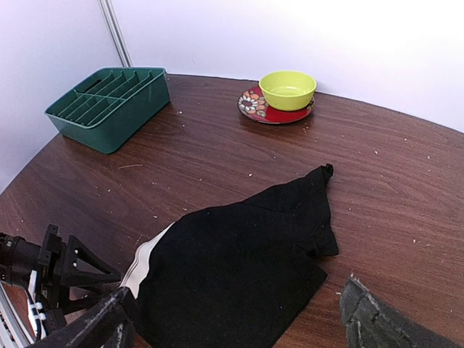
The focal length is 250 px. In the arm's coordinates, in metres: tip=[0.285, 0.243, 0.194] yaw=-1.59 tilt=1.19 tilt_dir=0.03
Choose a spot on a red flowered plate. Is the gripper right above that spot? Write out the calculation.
Red flowered plate: at (254, 106)
Where the gripper would land: (260, 340)
Offset right in the image ≈ 0.015 m (as if seen from straight overhead; perspective puts the point's pixel left of the landing spot)
Offset up in the image ≈ 0.417 m
Image right, in the arm's axes = (cos(yaw), sin(yaw)) = (cos(-1.59), sin(-1.59)) = (-0.019, -1.000)
Image up, in the arm's axes = (-sin(yaw), cos(yaw)) = (1.000, -0.019)
Move = offset right × image right + offset up × image up = 0.015 × (-0.019, -1.000) + 0.417 × (1.000, -0.019) = (0.417, -0.023) m
Goal = tip + move = (0.285, 0.243) + (0.417, -0.023) = (0.702, 0.220) m
Length of the move = √(0.417² + (-0.023)²) = 0.418 m
Lined up (within 0.02 m)? 0.418 ≥ 0.02, so no
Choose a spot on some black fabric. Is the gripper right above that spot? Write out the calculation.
Black fabric: at (233, 275)
Where the gripper would land: (260, 340)
Offset right in the image ≈ -0.030 m
Offset up in the image ≈ 0.079 m
Image right, in the arm's axes = (cos(yaw), sin(yaw)) = (cos(-1.59), sin(-1.59)) = (-0.019, -1.000)
Image up, in the arm's axes = (-sin(yaw), cos(yaw)) = (1.000, -0.019)
Move = offset right × image right + offset up × image up = -0.030 × (-0.019, -1.000) + 0.079 × (1.000, -0.019) = (0.080, 0.028) m
Goal = tip + move = (0.285, 0.243) + (0.080, 0.028) = (0.365, 0.271) m
Length of the move = √(0.080² + 0.028²) = 0.085 m
Lined up (within 0.02 m)? 0.085 ≥ 0.02, so no
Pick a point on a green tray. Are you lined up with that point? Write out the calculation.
Green tray: at (113, 117)
Where the gripper would land: (260, 340)
Offset right in the image ≈ -0.255 m
Offset up in the image ≈ 0.352 m
Image right, in the arm's axes = (cos(yaw), sin(yaw)) = (cos(-1.59), sin(-1.59)) = (-0.019, -1.000)
Image up, in the arm's axes = (-sin(yaw), cos(yaw)) = (1.000, -0.019)
Move = offset right × image right + offset up × image up = -0.255 × (-0.019, -1.000) + 0.352 × (1.000, -0.019) = (0.357, 0.248) m
Goal = tip + move = (0.285, 0.243) + (0.357, 0.248) = (0.642, 0.491) m
Length of the move = √(0.357² + 0.248²) = 0.435 m
Lined up (within 0.02 m)? 0.435 ≥ 0.02, so no
